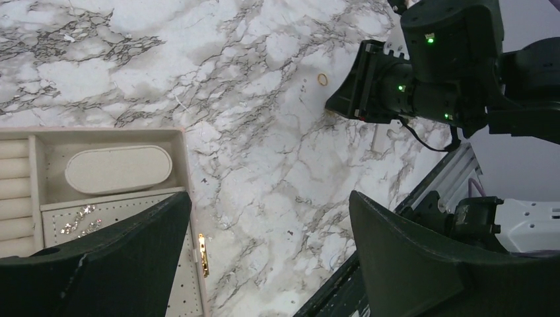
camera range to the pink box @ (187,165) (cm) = 24.0
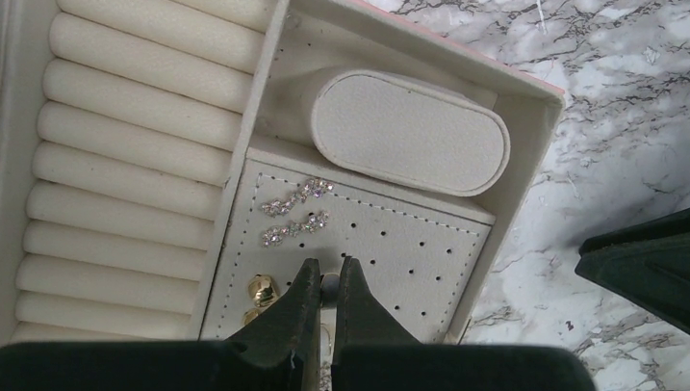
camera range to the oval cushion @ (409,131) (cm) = 13.8
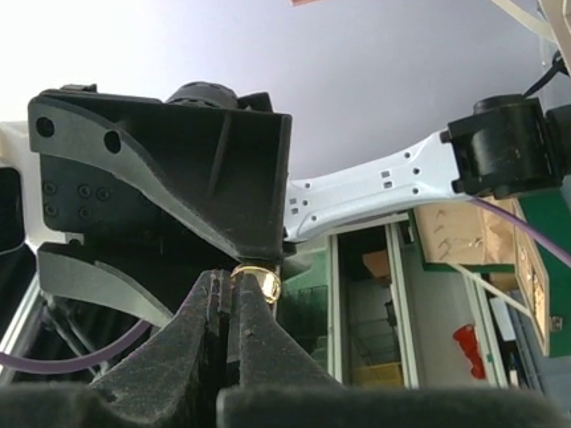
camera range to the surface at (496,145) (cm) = 50.2
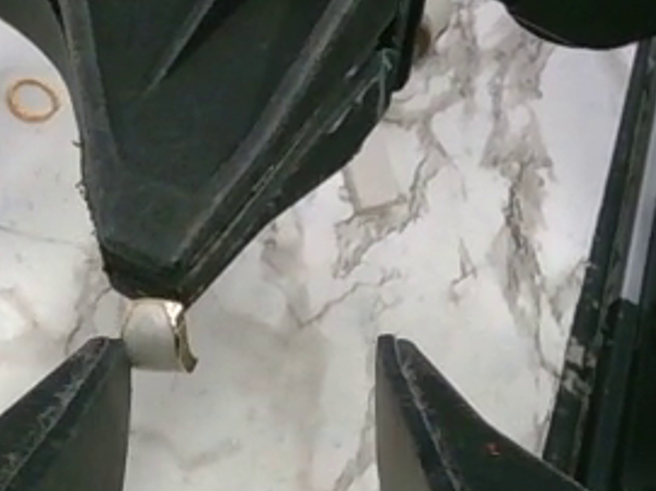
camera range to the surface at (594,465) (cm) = 46.4
